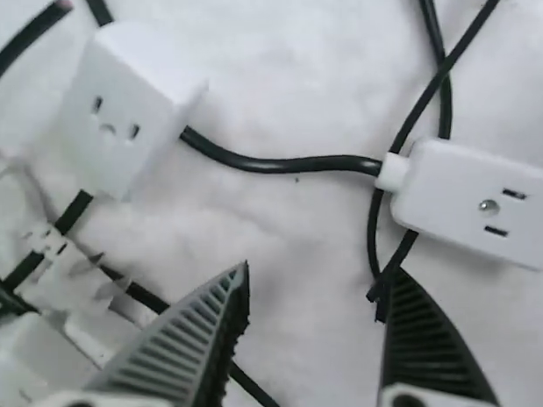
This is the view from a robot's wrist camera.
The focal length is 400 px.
### what is distance of the spot at (203, 224) to the camera
Give it in millimeters. Reply in plain English.
Looking through the camera, the spot at (203, 224) is about 151 mm away.

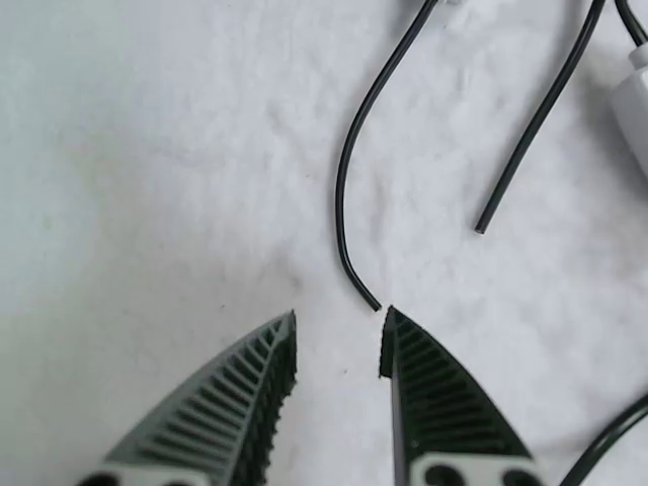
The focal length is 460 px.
### what is distance of the spot at (335, 418) to the camera
Give it in millimeters. Reply in plain English.
Looking through the camera, the spot at (335, 418) is about 168 mm away.

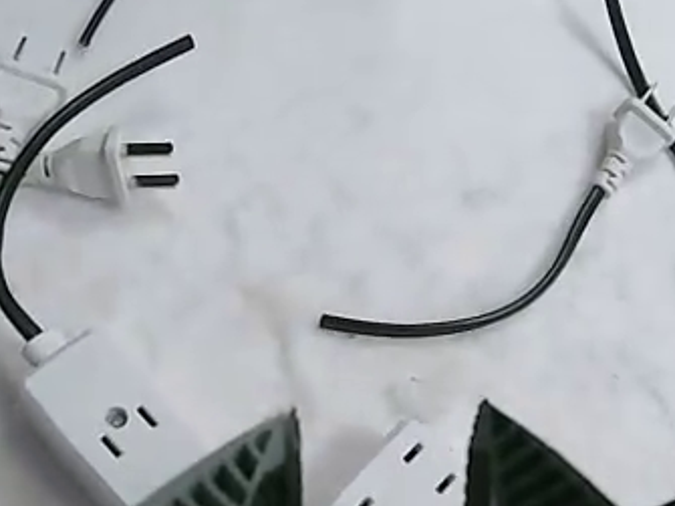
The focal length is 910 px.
### what is distance of the loose plug at (107, 160) to the camera
Give it in millimeters. Reply in plain English.
Looking through the camera, the loose plug at (107, 160) is about 284 mm away.

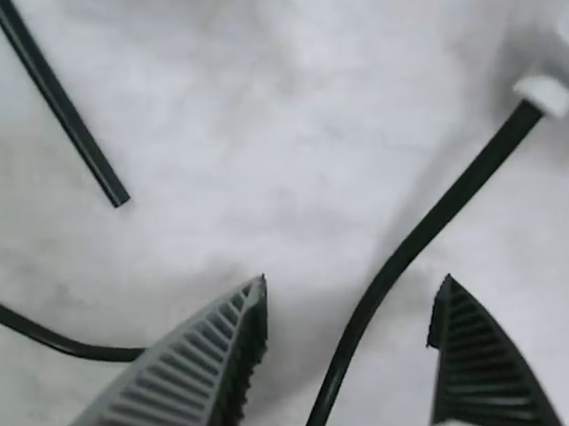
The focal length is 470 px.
### what is distance of the white collar at (543, 93) to the camera
Give it in millimeters. Reply in plain English.
Looking through the camera, the white collar at (543, 93) is about 99 mm away.

